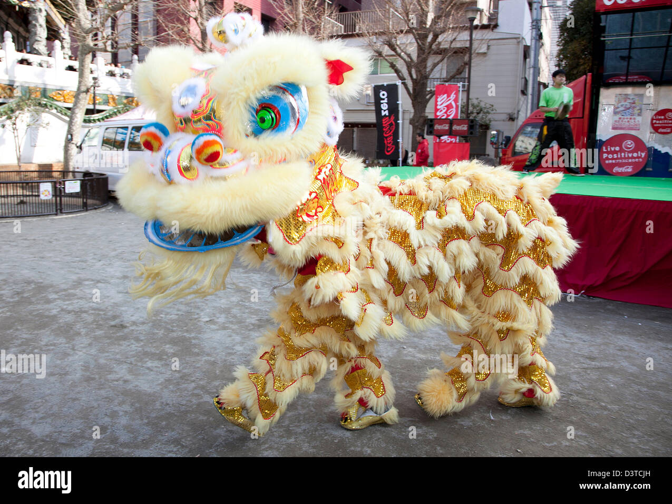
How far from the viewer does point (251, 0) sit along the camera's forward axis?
20.9 meters

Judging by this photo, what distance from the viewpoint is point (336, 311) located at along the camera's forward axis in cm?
219

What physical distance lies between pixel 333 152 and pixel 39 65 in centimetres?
1685

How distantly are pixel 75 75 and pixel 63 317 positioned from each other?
15.0 m

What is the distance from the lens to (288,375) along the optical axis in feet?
7.03

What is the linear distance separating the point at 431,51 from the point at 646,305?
12522 mm

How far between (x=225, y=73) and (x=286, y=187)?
465 millimetres

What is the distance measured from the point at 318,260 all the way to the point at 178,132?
2.41 ft

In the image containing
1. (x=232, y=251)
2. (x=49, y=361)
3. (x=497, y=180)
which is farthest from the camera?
(x=49, y=361)

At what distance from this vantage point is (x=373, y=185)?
95.5 inches

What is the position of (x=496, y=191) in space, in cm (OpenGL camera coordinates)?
(74, 28, -236)

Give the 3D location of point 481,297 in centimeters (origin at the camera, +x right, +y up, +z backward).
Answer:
(72, -22, -253)

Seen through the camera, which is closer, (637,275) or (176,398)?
(176,398)

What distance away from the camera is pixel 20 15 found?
63.6 ft

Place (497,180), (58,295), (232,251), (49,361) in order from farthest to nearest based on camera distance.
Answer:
(58,295)
(49,361)
(497,180)
(232,251)

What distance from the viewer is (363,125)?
77.7 feet

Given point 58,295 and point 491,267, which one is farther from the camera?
point 58,295

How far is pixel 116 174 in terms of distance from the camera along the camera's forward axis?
11.2 metres

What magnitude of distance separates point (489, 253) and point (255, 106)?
1264 mm

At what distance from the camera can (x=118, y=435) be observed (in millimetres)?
2412

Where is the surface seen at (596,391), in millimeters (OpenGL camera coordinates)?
(1546, -829, -3029)
